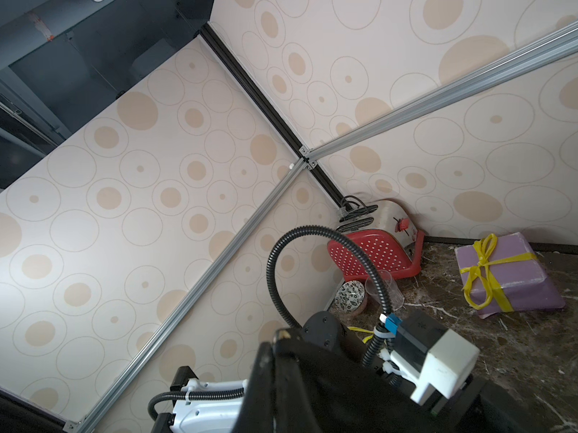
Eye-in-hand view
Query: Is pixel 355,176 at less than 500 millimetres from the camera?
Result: No.
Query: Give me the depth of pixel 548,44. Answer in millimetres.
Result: Close to 362 millimetres.
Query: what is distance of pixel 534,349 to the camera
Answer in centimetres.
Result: Looks like 49.1 centimetres.
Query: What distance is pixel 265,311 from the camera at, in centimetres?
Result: Roughly 87.0 centimetres from the viewpoint.
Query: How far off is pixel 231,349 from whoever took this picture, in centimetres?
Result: Somewhere near 80.8 centimetres.
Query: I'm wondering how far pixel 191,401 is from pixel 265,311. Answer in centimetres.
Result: Estimated: 53.1 centimetres.
